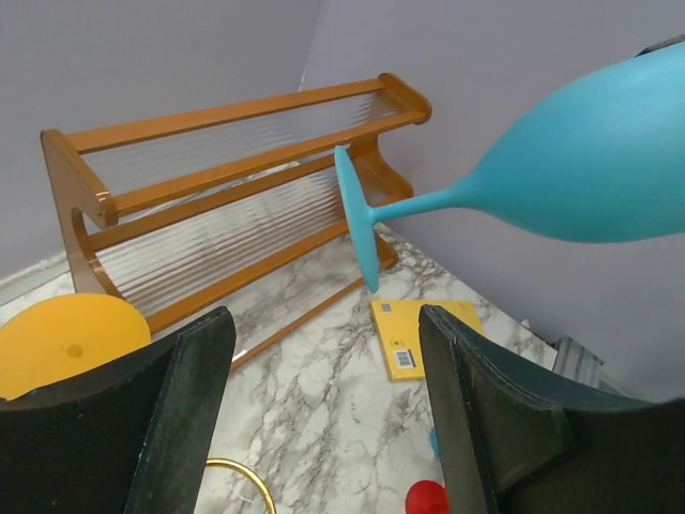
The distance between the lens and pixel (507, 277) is 86 centimetres.
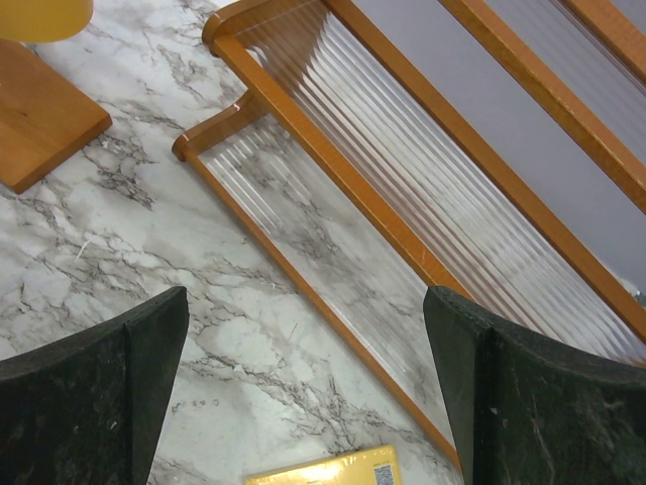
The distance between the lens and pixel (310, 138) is 31 centimetres.
